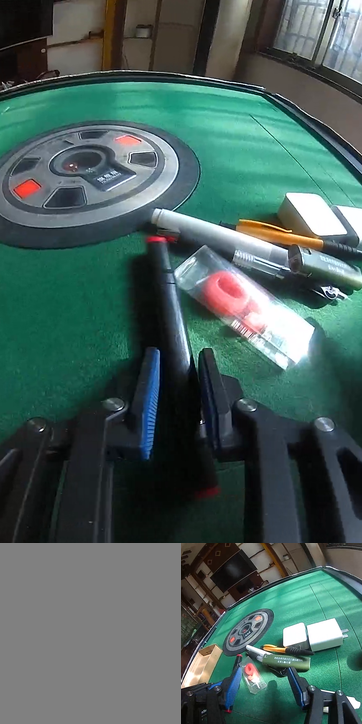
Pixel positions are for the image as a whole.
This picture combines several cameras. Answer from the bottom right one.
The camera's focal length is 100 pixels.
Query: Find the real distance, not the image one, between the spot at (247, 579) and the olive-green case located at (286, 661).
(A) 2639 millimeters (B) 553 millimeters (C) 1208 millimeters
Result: A
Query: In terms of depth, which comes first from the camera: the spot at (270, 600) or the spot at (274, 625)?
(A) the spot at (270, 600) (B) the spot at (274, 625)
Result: B
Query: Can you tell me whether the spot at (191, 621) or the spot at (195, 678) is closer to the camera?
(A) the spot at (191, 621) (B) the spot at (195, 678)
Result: B
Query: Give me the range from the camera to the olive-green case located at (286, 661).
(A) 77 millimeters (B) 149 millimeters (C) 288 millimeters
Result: B
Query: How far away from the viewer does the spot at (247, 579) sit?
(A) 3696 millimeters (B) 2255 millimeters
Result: B
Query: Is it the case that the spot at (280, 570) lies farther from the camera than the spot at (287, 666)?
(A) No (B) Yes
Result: B
